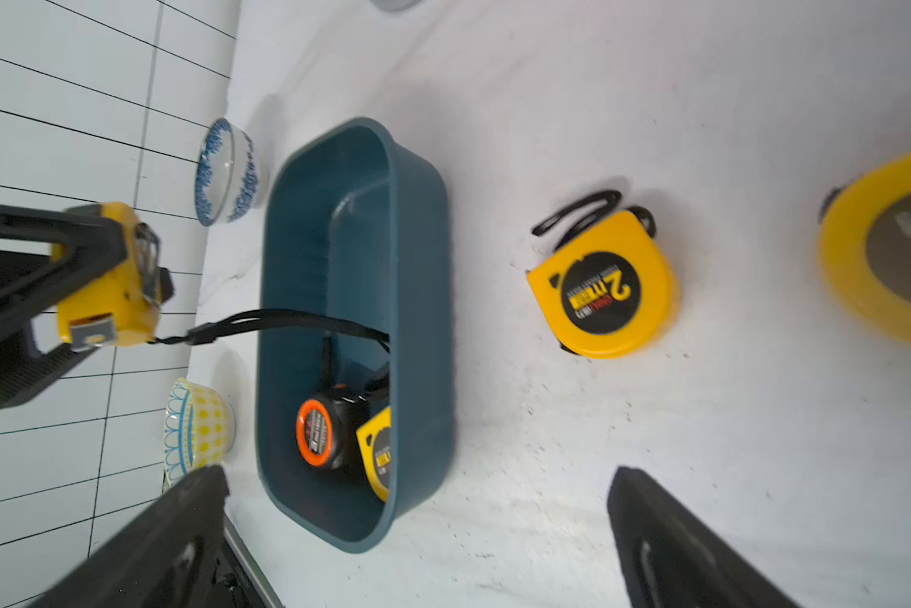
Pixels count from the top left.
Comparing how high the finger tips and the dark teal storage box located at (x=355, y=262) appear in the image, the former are lower.
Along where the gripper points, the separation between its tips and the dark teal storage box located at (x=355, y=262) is 251 mm.
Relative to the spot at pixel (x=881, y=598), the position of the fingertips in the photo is higher.
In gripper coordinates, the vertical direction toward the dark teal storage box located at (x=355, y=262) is down.
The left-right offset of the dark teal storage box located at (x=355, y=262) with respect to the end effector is 57 mm left.
